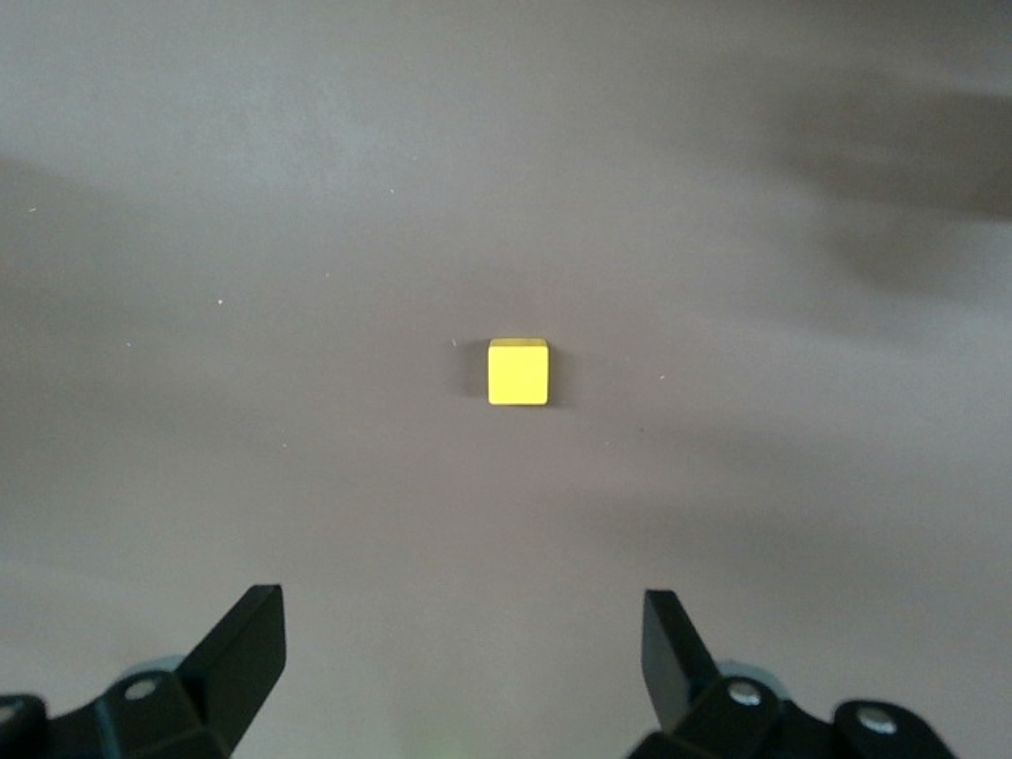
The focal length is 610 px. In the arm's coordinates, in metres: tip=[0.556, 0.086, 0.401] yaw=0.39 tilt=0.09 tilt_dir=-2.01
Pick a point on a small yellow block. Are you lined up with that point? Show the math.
Small yellow block: pixel (517, 359)
Spot straight below the gripper: (520, 378)
Error right in the picture ≈ -0.002 m
Error up in the picture ≈ 0.016 m
Picture right, in the arm's axes = (cos(yaw), sin(yaw)) = (cos(0.39), sin(0.39)) = (0.925, 0.380)
Picture up, in the arm's axes = (-sin(yaw), cos(yaw)) = (-0.380, 0.925)
Move = error right * picture right + error up * picture up = -0.002 * (0.925, 0.380) + 0.016 * (-0.380, 0.925) = (-0.008, 0.014) m
Target = tip + move = (0.556, 0.086) + (-0.008, 0.014) = (0.548, 0.100) m
Length of the move = sqrt((-0.008)^2 + 0.014^2) = 0.016 m
Lined up (within 0.02 m)? 0.016 < 0.02, so yes
